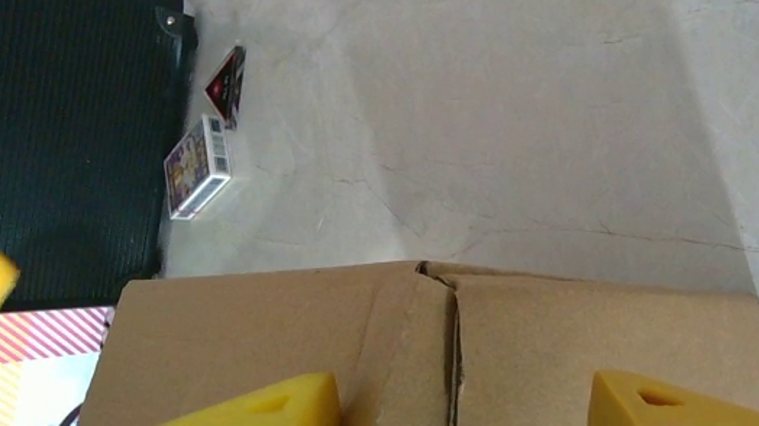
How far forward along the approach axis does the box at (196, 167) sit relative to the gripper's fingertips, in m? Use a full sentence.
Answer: Projected onto the approach axis, the distance from the fingertips to the box at (196, 167) comes to 0.369 m.
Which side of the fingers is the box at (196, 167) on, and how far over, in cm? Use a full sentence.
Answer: The lateral move that lines the hand up with the box at (196, 167) is 22.2 cm left.
